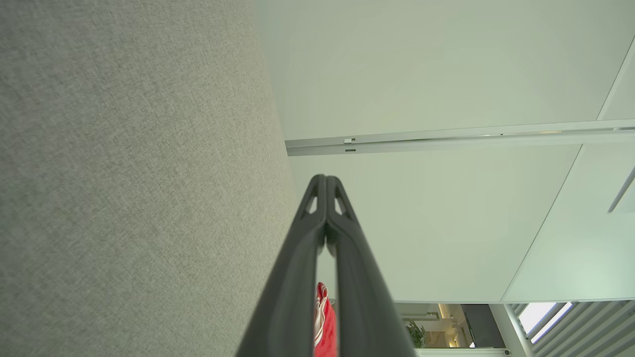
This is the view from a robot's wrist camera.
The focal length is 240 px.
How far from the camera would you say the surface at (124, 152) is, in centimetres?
~13.3 centimetres
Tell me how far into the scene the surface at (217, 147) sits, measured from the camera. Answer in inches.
~8.7 inches
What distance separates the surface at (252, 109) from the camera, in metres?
~0.299 metres
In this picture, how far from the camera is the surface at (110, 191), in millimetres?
~126 millimetres
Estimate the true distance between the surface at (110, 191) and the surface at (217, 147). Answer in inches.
~4.0 inches
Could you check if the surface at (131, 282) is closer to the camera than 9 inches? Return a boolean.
true
